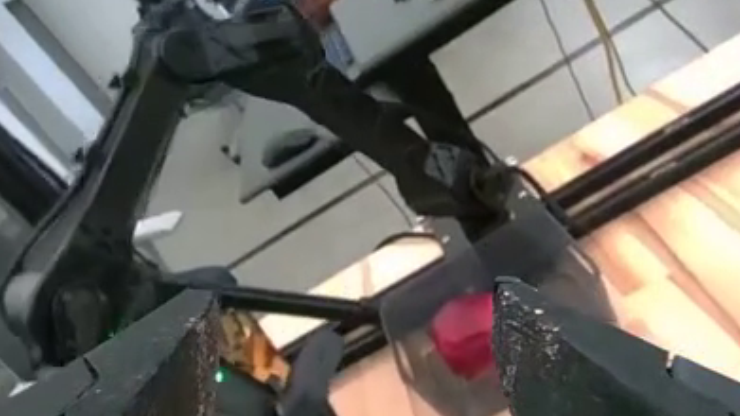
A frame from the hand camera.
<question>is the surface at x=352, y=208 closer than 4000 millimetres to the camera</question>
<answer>Yes.</answer>
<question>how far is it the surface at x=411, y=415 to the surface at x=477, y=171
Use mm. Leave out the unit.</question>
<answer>255</answer>
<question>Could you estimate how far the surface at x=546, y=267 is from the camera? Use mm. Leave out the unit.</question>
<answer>600</answer>
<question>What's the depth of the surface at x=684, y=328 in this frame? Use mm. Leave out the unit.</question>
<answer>549</answer>
